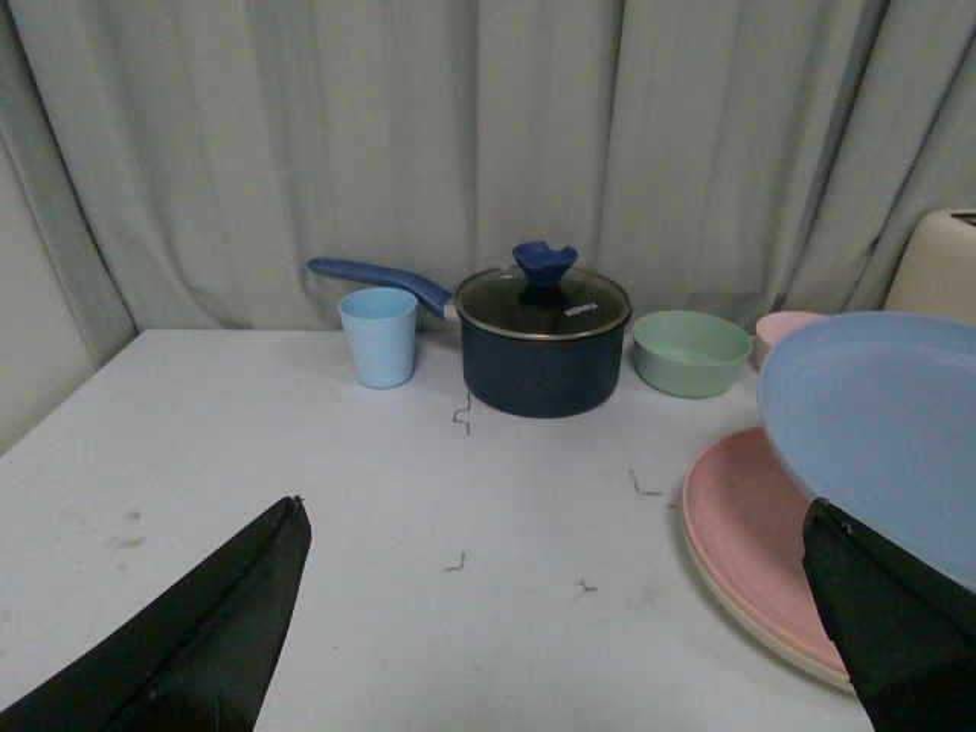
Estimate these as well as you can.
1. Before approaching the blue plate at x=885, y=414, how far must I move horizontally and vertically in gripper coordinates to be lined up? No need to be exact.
Right 25cm / down 15cm
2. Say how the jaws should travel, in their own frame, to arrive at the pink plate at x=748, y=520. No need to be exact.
Right 18cm / down 25cm / forward 25cm
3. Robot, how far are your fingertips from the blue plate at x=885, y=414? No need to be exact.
38cm
